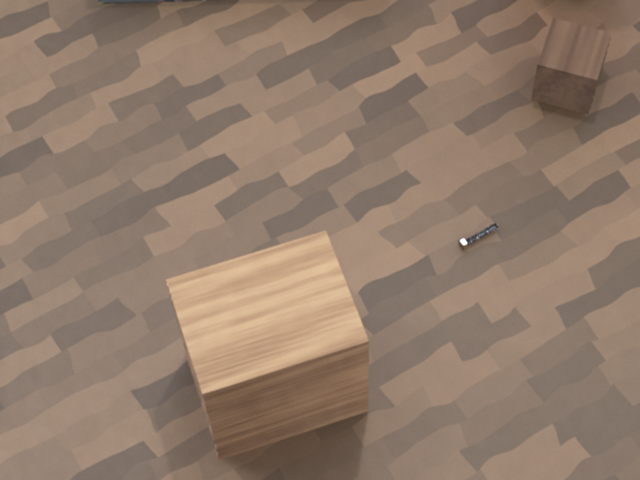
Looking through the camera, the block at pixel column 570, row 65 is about 624 mm away.
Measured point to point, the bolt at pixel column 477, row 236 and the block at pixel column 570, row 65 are 88 mm apart.
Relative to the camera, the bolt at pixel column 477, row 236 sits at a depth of 610 mm.
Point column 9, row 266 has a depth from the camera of 613 mm.
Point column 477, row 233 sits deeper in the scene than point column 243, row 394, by 91 mm.
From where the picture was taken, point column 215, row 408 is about 522 mm away.
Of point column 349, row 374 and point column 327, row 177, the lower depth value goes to point column 349, row 374.
